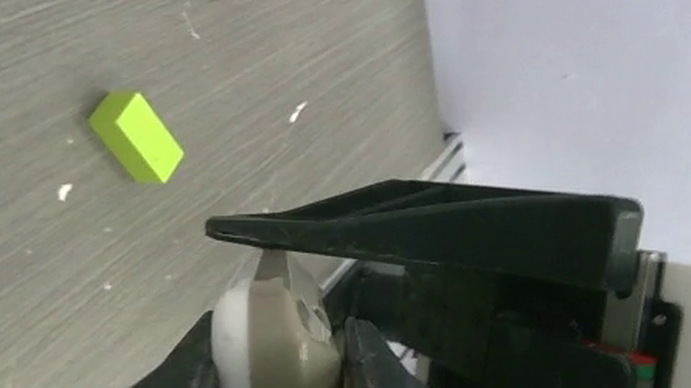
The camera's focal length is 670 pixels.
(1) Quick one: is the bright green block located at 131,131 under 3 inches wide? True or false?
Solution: True.
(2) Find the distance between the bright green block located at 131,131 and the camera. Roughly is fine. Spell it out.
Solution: Fourteen inches.
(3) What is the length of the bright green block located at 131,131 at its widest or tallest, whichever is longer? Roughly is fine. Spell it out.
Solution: Two inches.
